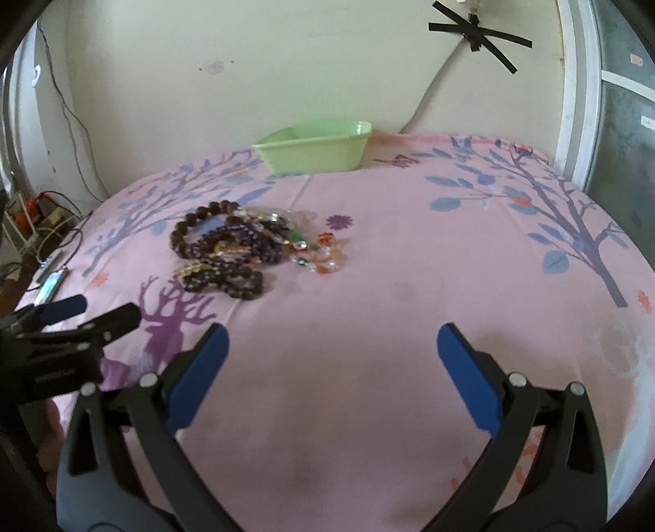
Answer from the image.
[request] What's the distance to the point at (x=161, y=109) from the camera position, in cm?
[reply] 41.6
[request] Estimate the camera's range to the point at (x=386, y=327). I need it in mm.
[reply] 143
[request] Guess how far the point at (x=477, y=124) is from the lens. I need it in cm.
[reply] 39.2
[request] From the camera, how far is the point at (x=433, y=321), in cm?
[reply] 14.2
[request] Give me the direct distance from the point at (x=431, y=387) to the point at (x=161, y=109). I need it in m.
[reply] 0.691
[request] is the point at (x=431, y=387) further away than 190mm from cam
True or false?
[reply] False
